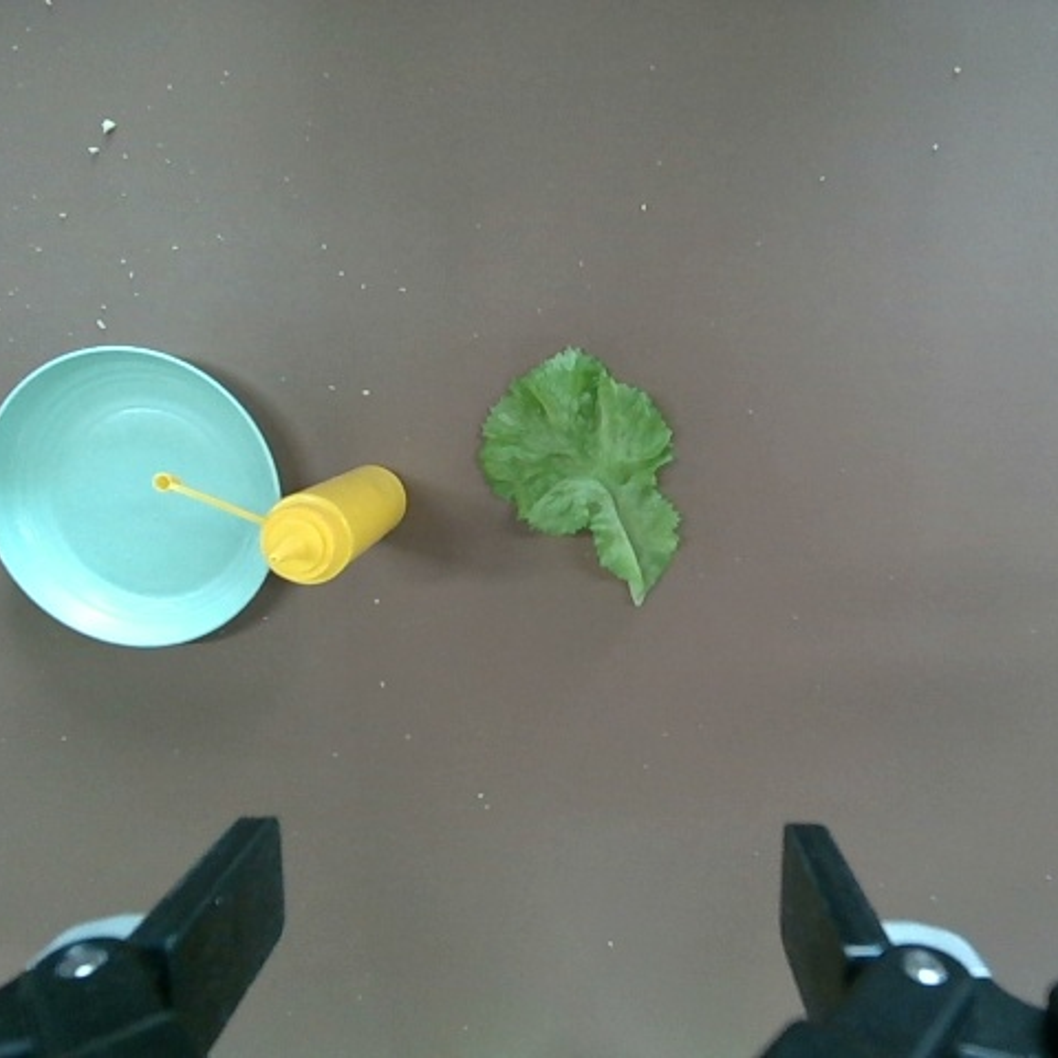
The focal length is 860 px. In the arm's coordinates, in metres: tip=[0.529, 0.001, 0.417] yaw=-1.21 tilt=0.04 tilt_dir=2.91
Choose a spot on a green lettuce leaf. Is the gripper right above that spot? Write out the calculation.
Green lettuce leaf: at (578, 441)
Spot straight below the gripper: (589, 527)
Error right in the image ≈ -0.007 m
Error up in the image ≈ 0.059 m
Image right, in the arm's axes = (cos(yaw), sin(yaw)) = (cos(-1.21), sin(-1.21)) = (0.353, -0.936)
Image up, in the arm's axes = (-sin(yaw), cos(yaw)) = (0.936, 0.353)
Move = error right × image right + error up × image up = -0.007 × (0.353, -0.936) + 0.059 × (0.936, 0.353) = (0.053, 0.027) m
Goal = tip + move = (0.529, 0.001) + (0.053, 0.027) = (0.582, 0.028) m
Length of the move = √(0.053² + 0.027²) = 0.059 m
Lined up (within 0.02 m)? 0.059 ≥ 0.02, so no
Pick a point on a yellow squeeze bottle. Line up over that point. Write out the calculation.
Yellow squeeze bottle: at (318, 527)
Spot straight below the gripper: (589, 527)
Error right in the image ≈ -0.132 m
Error up in the image ≈ 0.023 m
Image right, in the arm's axes = (cos(yaw), sin(yaw)) = (cos(-1.21), sin(-1.21)) = (0.353, -0.936)
Image up, in the arm's axes = (-sin(yaw), cos(yaw)) = (0.936, 0.353)
Move = error right × image right + error up × image up = -0.132 × (0.353, -0.936) + 0.023 × (0.936, 0.353) = (-0.025, 0.132) m
Goal = tip + move = (0.529, 0.001) + (-0.025, 0.132) = (0.504, 0.133) m
Length of the move = √((-0.025)² + 0.132²) = 0.134 m
Lined up before moving (within 0.02 m)? 0.134 ≥ 0.02, so no
